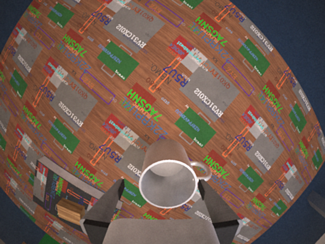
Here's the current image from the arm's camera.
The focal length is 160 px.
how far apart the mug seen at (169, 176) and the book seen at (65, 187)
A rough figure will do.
257 mm
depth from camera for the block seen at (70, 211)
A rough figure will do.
294 mm
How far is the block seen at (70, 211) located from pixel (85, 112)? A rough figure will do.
239 mm
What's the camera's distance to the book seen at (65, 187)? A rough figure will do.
317 mm
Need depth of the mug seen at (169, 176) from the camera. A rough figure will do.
345 mm
